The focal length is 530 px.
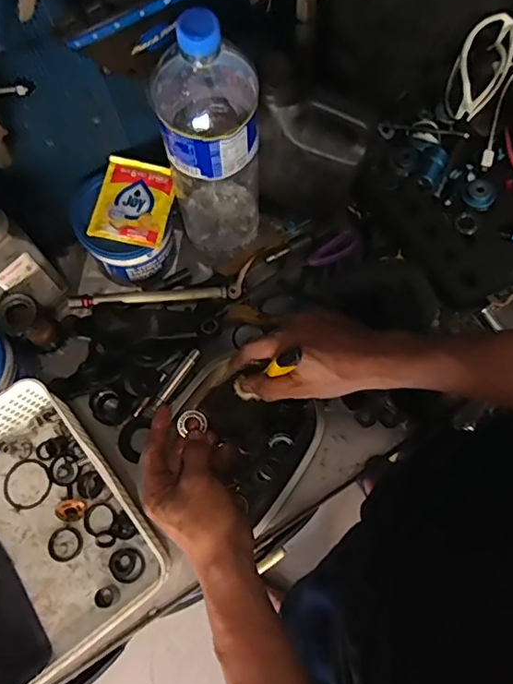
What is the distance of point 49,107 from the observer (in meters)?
0.488

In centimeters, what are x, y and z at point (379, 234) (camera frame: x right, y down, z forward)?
(15.2, -13.3, 65.1)

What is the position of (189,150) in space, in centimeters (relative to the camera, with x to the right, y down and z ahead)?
(-5.6, -16.0, 44.5)

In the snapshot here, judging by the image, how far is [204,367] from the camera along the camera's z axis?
1.943 feet

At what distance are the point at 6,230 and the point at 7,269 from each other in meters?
0.048

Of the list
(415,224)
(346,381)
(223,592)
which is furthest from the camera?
(415,224)

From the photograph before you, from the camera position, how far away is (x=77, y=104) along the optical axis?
0.502 m

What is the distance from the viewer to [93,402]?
564mm

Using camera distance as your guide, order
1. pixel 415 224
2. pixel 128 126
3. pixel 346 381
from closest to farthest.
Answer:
pixel 346 381 → pixel 128 126 → pixel 415 224

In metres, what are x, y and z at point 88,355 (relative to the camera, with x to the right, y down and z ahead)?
(-0.194, 0.016, 0.606)

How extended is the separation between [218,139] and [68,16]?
13.5 centimetres

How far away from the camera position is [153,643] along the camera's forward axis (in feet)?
4.118

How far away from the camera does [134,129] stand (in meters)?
0.560

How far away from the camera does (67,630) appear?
52.9cm

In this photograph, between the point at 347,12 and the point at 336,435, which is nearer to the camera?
the point at 347,12

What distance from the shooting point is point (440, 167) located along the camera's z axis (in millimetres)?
605

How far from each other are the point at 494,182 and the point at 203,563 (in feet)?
1.699

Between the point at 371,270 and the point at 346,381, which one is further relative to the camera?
the point at 371,270

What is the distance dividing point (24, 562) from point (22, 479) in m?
0.086

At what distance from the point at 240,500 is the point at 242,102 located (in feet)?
1.301

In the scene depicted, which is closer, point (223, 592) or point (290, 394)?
point (223, 592)

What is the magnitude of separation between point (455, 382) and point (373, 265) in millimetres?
174

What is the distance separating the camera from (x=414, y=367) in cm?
45.6
